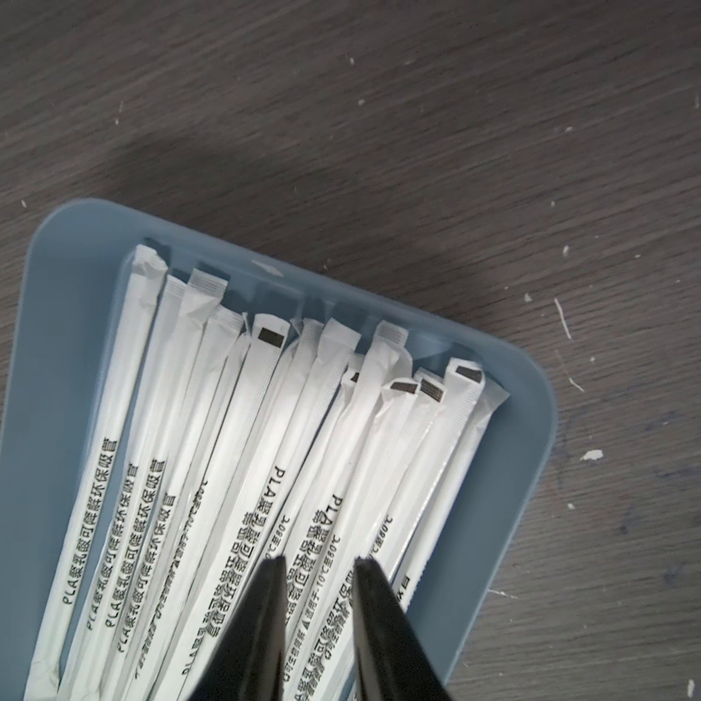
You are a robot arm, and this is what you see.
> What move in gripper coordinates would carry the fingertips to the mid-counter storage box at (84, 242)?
left: 9.1 centimetres, then up: 5.8 centimetres, then forward: 8.0 centimetres
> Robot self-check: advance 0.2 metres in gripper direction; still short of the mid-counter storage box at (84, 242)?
nope
